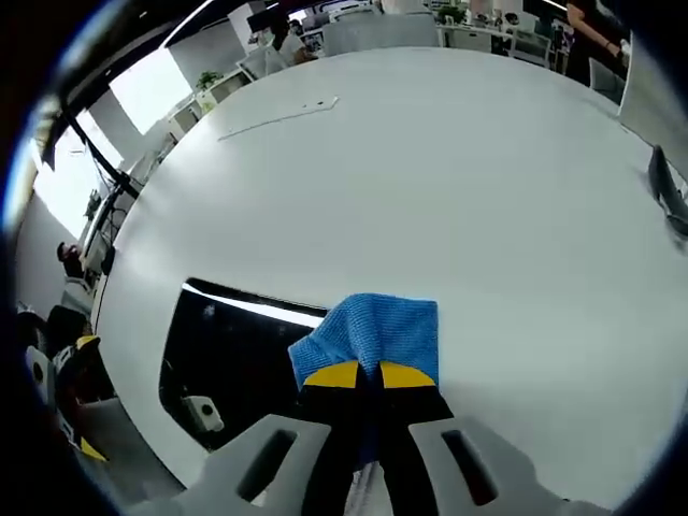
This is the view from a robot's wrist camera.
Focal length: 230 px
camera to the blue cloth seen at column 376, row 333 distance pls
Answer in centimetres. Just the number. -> 10.8
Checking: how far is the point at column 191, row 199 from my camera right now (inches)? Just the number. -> 11.5
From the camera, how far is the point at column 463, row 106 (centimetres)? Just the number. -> 25.0
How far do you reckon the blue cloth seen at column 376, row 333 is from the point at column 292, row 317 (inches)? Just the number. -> 3.0
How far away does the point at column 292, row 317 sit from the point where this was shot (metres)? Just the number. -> 0.157
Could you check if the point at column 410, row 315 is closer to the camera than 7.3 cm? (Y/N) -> N
